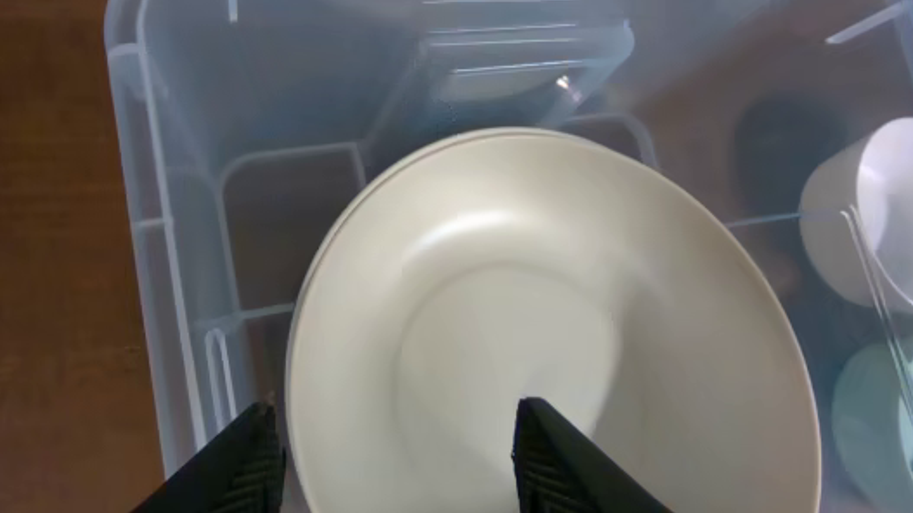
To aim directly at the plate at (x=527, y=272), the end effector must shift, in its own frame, down.
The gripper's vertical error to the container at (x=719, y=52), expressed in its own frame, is 3 cm up.
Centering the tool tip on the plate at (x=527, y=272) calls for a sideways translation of 6 cm right.
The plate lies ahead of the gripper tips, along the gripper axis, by 16 cm.
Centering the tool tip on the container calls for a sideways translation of 15 cm right.
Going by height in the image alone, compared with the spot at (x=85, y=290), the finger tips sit lower.
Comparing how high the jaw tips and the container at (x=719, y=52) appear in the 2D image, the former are lower.
